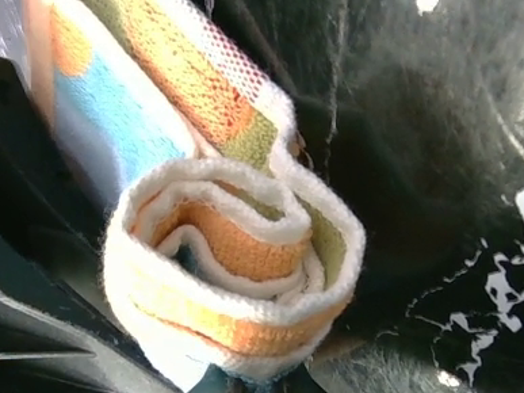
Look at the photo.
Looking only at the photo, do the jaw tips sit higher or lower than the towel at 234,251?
lower
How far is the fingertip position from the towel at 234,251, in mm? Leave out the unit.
48
